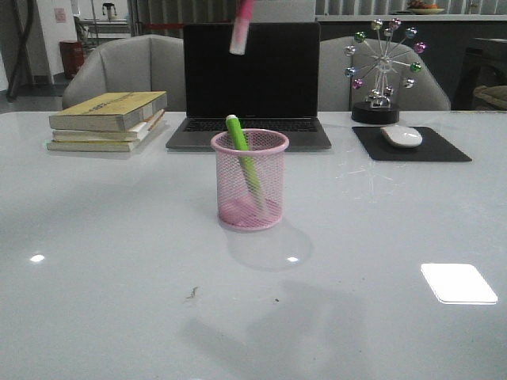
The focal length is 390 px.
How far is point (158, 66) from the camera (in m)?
1.257
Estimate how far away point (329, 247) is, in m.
0.425
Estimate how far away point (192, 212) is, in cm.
50.5
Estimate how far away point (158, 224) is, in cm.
47.4
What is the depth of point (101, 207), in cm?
51.9
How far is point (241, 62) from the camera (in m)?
0.870
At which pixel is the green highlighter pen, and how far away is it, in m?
(238, 133), 0.468 m
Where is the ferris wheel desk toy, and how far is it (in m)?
(371, 77), 1.120 m
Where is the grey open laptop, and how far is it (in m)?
(264, 75), 0.872 m
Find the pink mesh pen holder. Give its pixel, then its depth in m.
(250, 162), 0.420 m
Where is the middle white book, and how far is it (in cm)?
(137, 132), 71.6 cm
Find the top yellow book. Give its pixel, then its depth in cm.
(106, 114), 70.0 cm
